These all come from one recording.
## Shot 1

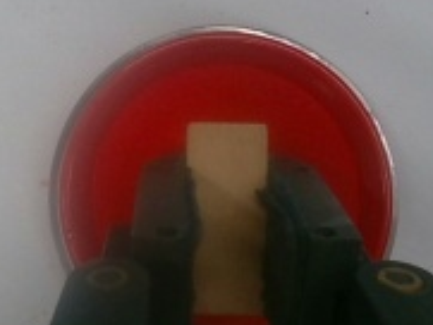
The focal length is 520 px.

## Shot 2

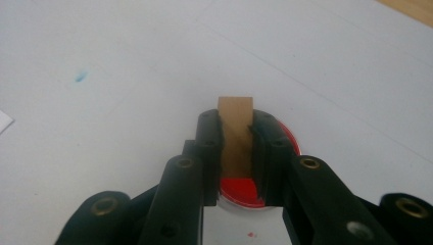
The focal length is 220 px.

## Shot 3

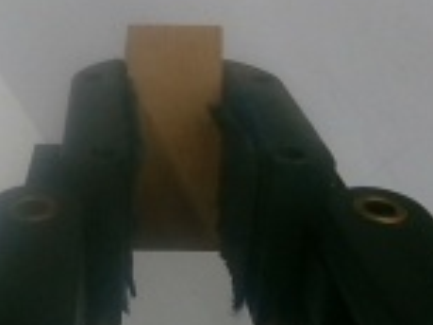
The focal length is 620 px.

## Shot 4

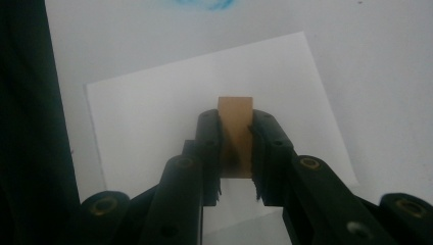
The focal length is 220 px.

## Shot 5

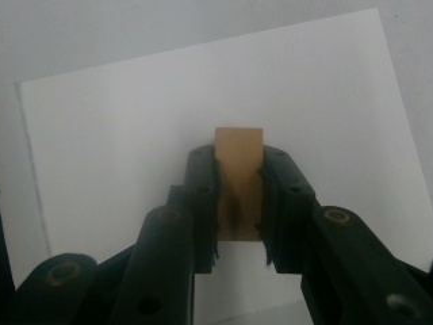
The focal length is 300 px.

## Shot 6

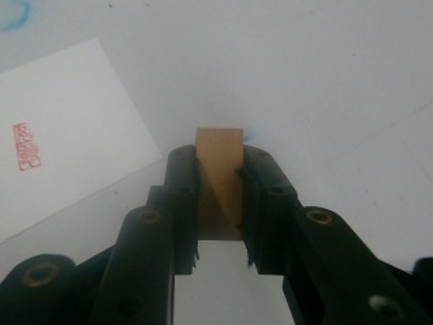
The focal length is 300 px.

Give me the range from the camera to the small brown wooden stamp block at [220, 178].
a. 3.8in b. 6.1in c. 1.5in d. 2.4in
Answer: a.
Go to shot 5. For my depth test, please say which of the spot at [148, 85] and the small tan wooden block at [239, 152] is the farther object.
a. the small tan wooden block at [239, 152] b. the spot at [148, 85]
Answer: b.
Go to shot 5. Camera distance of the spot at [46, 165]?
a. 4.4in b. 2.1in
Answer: a.
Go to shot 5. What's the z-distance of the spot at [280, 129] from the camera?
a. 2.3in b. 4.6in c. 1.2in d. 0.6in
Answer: b.
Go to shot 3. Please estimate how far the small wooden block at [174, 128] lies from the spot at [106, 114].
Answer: 0.5in
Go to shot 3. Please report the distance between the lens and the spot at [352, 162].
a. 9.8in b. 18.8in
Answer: a.
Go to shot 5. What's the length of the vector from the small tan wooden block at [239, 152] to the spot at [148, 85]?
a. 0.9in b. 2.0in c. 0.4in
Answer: b.
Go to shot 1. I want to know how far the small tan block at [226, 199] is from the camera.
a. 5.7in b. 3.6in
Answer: b.
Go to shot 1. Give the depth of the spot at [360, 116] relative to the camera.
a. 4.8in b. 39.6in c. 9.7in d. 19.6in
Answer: a.
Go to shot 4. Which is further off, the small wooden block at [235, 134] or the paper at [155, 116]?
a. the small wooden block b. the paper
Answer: b.
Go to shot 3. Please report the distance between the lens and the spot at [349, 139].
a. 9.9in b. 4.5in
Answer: a.
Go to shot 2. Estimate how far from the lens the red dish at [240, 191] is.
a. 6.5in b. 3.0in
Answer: a.
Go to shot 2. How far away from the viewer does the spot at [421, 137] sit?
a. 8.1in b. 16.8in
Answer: a.
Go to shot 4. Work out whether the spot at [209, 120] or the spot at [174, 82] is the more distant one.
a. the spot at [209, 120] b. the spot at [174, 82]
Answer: b.
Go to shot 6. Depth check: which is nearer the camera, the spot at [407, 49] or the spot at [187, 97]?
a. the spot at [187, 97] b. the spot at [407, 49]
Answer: a.
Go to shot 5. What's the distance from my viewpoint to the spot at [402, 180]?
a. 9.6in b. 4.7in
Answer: b.
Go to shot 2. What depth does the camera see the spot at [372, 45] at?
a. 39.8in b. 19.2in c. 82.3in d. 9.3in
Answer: d.
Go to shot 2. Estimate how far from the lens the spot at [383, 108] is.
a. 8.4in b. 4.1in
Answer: a.
